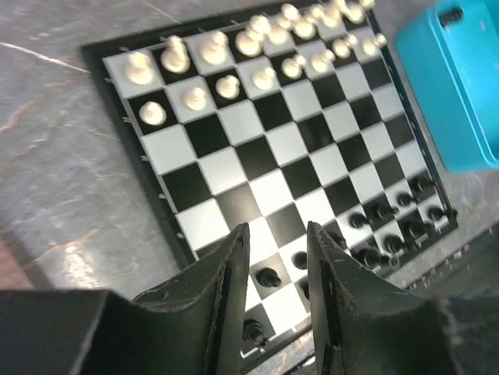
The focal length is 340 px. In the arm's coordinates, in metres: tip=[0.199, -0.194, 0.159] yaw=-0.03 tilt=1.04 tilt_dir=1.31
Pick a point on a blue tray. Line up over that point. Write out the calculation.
Blue tray: at (477, 52)
Where the gripper would land: (218, 232)
Offset right in the picture ~ 0.330 m
Offset up in the picture ~ 0.226 m
Picture right, in the arm's axes = (cos(yaw), sin(yaw)) = (cos(-0.03), sin(-0.03)) = (1.000, -0.030)
Picture up, in the arm's axes = (-sin(yaw), cos(yaw)) = (0.030, 1.000)
Move = offset right * picture right + offset up * picture up = 0.330 * (1.000, -0.030) + 0.226 * (0.030, 1.000) = (0.337, 0.216) m
Target = tip + move = (0.199, -0.194) + (0.337, 0.216) = (0.536, 0.022) m
Length of the move = sqrt(0.337**2 + 0.216**2) = 0.400 m
Already lined up (within 0.02 m)? 0.400 >= 0.02, so no
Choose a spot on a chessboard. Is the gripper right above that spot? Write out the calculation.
Chessboard: at (265, 117)
Where the gripper would land: (218, 232)
Offset right in the picture ~ 0.039 m
Offset up in the picture ~ 0.099 m
Picture right, in the arm's axes = (cos(yaw), sin(yaw)) = (cos(-0.03), sin(-0.03)) = (1.000, -0.030)
Picture up, in the arm's axes = (-sin(yaw), cos(yaw)) = (0.030, 1.000)
Move = offset right * picture right + offset up * picture up = 0.039 * (1.000, -0.030) + 0.099 * (0.030, 1.000) = (0.042, 0.098) m
Target = tip + move = (0.199, -0.194) + (0.042, 0.098) = (0.241, -0.096) m
Length of the move = sqrt(0.042**2 + 0.098**2) = 0.107 m
Lined up (within 0.02 m)? 0.107 >= 0.02, so no
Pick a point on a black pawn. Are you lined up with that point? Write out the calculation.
Black pawn: at (268, 277)
Where the gripper would land: (218, 232)
Offset right in the picture ~ 0.041 m
Offset up in the picture ~ -0.037 m
Picture right, in the arm's axes = (cos(yaw), sin(yaw)) = (cos(-0.03), sin(-0.03)) = (1.000, -0.030)
Picture up, in the arm's axes = (-sin(yaw), cos(yaw)) = (0.030, 1.000)
Move = offset right * picture right + offset up * picture up = 0.041 * (1.000, -0.030) + (-0.037) * (0.030, 1.000) = (0.040, -0.038) m
Target = tip + move = (0.199, -0.194) + (0.040, -0.038) = (0.239, -0.232) m
Length of the move = sqrt(0.040**2 + (-0.038)**2) = 0.055 m
Lined up (within 0.02 m)? 0.055 >= 0.02, so no
